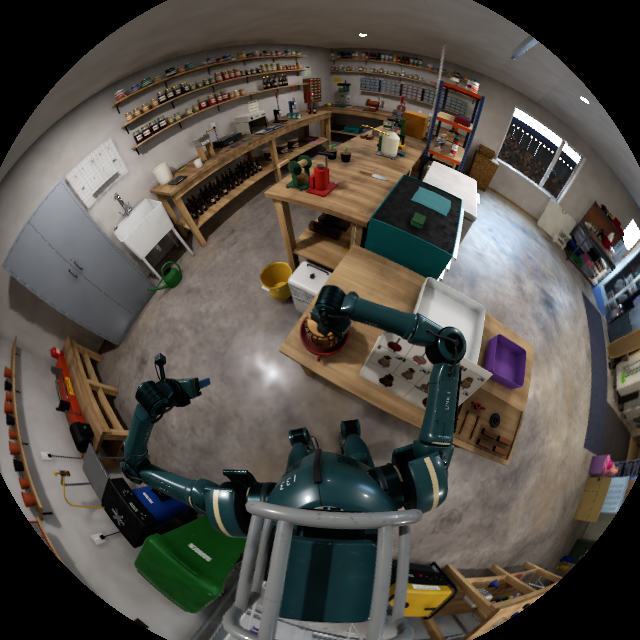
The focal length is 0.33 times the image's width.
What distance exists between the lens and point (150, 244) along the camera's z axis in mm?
1617

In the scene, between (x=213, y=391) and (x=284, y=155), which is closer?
(x=213, y=391)

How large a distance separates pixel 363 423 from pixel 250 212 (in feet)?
9.116

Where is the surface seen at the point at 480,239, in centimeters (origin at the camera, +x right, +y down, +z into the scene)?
(223.0, -111.9, 223.3)

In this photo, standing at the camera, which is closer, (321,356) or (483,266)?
(321,356)

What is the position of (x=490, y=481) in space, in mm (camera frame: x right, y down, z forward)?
(1540, 1459, 1081)

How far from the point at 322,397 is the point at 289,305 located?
0.847 m

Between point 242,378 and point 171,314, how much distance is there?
1.145 m

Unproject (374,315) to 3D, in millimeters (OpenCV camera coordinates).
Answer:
(119, -10, 456)

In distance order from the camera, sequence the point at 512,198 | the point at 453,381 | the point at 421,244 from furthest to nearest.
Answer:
the point at 512,198
the point at 421,244
the point at 453,381

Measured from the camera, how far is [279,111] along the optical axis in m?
2.088

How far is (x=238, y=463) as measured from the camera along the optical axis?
1.331 meters

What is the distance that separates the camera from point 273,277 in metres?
1.910

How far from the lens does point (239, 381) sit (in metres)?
1.619

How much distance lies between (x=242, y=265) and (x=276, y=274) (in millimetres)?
510

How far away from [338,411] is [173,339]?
171.4 centimetres

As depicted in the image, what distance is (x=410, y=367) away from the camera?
2.268 ft

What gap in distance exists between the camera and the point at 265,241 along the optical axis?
7.406 feet

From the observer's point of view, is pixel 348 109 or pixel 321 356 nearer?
pixel 321 356

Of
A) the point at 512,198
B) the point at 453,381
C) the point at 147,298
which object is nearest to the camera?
the point at 453,381

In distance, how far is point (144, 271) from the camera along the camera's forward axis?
2.132 meters

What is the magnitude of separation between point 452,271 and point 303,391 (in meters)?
1.967

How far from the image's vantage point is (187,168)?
1.716 m
